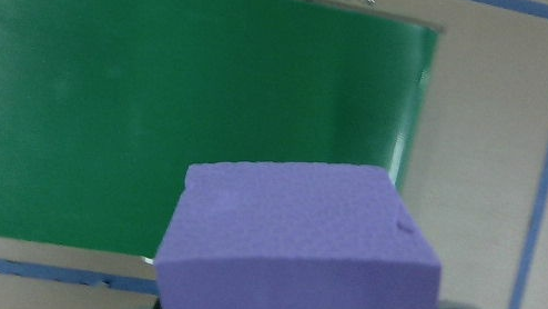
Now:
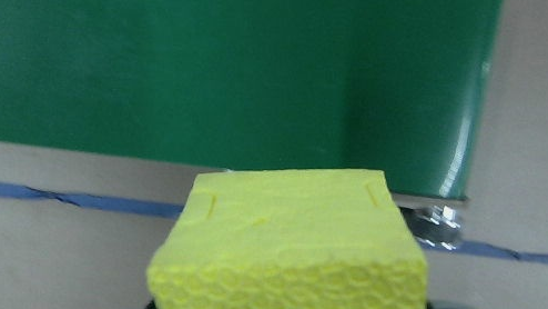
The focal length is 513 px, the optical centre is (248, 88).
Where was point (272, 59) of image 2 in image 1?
[193, 149]
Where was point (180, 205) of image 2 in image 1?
[102, 273]
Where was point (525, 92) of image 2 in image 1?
[449, 172]
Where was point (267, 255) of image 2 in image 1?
moved
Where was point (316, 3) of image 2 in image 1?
[240, 97]
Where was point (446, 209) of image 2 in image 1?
hidden
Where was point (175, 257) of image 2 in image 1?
moved
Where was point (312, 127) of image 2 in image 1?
hidden
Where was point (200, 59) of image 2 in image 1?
[120, 147]
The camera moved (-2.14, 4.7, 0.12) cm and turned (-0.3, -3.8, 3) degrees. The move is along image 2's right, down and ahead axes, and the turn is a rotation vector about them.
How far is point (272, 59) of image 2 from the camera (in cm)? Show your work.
Same point in image 1: (193, 149)
Lens distortion: small
Corrected for the turn = (193, 149) rotated by (0.3, 3.8, -3) degrees = (230, 148)
Disparity in y = 148 - 59 = 89 px
Pixels from centre = 148 - 88 = 60 px
Depth = (focal length · move down - pixels from centre · move ahead) / disparity = (513 · 4.7 - 60 · 0.12) / 89 = (2411.1 - 7.2) / 89 = 2403.9 / 89 = 27.0 cm
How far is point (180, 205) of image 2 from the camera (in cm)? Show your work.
Same point in image 1: (102, 273)
Lens distortion: small
Corrected for the turn = (102, 273) rotated by (0.3, 3.8, -3) degrees = (148, 273)
Disparity in y = 273 - 205 = 68 px
Pixels from centre = 273 - 88 = 185 px
Depth = (focal length · move down - pixels from centre · move ahead) / disparity = (513 · 4.7 - 185 · 0.12) / 68 = (2411.1 - 22.2) / 68 = 2388.9 / 68 = 35.1 cm
